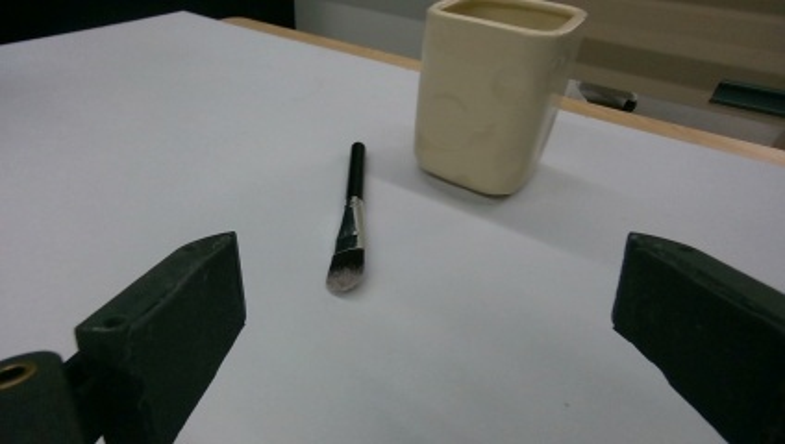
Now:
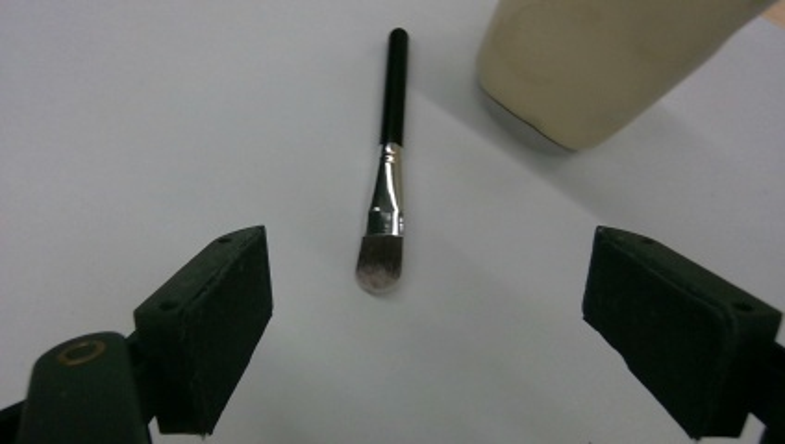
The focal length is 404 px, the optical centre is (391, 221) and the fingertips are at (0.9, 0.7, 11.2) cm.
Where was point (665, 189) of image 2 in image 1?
[586, 219]
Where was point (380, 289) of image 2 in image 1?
[347, 286]
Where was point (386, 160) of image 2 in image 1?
[351, 205]
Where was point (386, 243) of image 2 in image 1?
[351, 253]
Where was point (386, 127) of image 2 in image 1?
[350, 190]
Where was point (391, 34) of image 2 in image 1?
[352, 146]
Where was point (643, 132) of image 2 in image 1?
[555, 187]
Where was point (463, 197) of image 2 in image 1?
[416, 231]
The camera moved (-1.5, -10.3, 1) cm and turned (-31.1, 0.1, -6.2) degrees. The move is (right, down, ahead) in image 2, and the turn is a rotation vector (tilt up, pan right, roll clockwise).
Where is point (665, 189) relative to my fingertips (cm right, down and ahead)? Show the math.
In image 1: (586, 219)
Lens distortion: small
With the camera's turn undone = (586, 219) rotated by (31.1, -0.1, 6.2) degrees = (627, 2)
Parallax in y = 2 − 189 = -187 px
Pixels from centre = 2 − 221 = -219 px
Depth = (focal length × move down − pixels from centre × move ahead) ÷ parallax = (404 × (-10.3) − (-219) × 1) ÷ (-187) = (-4161.2 − (-219)) ÷ (-187) = -3942.2 ÷ (-187) = 21.1 cm
Right of the camera ≈ 14.5 cm
Down from the camera ≈ -1.7 cm
From the fingertips = (right, down, depth) − fingertips = (14.5, -1.7, 21.1) − (0.9, 0.7, 11.2) = (13.6, -2.4, 9.9) cm
Would closing now pinch that exact spot? no
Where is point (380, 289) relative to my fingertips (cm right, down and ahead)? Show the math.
In image 1: (347, 286)
Lens distortion: small
With the camera's turn undone = (347, 286) rotated by (31.1, -0.1, 6.2) degrees = (349, 53)
Parallax in y = 53 − 289 = -236 px
Pixels from centre = 53 − 221 = -168 px
Depth = (focal length × move down − pixels from centre × move ahead) ÷ parallax = (404 × (-10.3) − (-168) × 1) ÷ (-236) = (-4161.2 − (-168)) ÷ (-236) = -3993.2 ÷ (-236) = 16.9 cm
Right of the camera = (x − centre x) × depth ÷ focal length = (380 − 391) × 16.9 ÷ 404 = -0.5 cm
Down from the camera = (y − centre y) × depth ÷ focal length = (289 − 221) × 16.9 ÷ 404 = 2.8 cm
From the fingertips = (right, down, depth) − fingertips = (-0.5, 2.8, 16.9) − (0.9, 0.7, 11.2) = (-1.4, 2.1, 5.7) cm
Would closing now pinch that exact spot? no
